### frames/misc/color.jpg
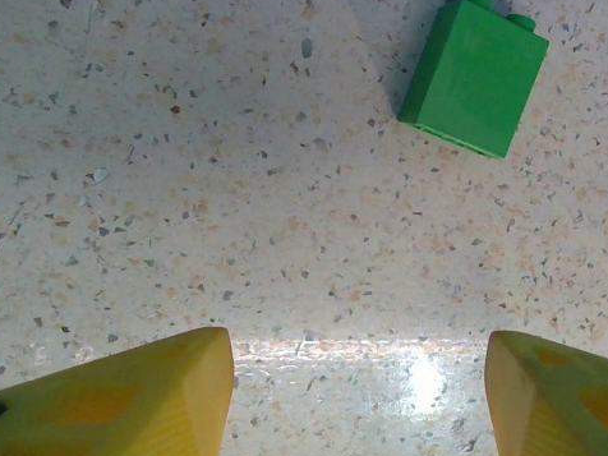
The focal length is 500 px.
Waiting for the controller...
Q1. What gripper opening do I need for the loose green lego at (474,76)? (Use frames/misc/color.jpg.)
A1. 3.4 cm

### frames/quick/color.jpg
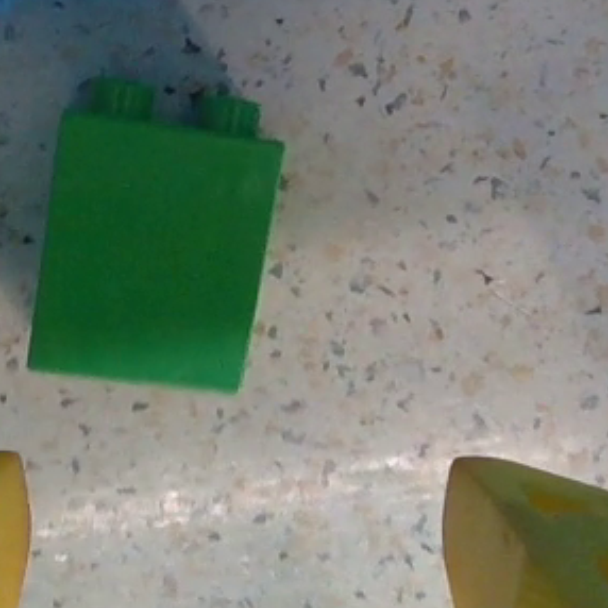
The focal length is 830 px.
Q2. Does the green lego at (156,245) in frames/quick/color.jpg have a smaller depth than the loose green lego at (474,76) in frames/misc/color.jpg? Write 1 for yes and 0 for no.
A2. 1

